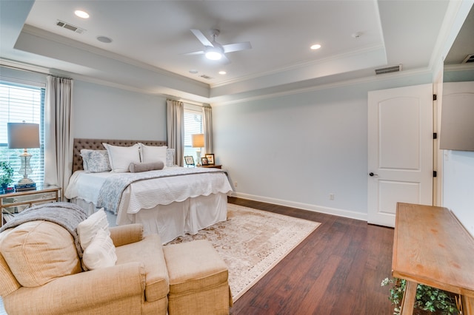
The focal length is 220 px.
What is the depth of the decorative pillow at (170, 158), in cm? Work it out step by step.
Opposite edges: (170, 148), (169, 167)
Physical size: about 40.5 cm
Size in pixels = sqrt((170 - 169)^2 + (167 - 148)^2) = 19 px
Distance from the camera = focal length * physical size / size in pixels = 220 * 40.5 / 19 = 468.9 cm
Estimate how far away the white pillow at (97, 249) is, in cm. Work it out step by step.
Opposite edges: (101, 229), (101, 268)
Physical size: about 24.6 cm
Size in pixels = 268 - 229 = 39 px
Distance from the camera = focal length * physical size / size in pixels = 220 * 24.6 / 39 = 138.8 cm
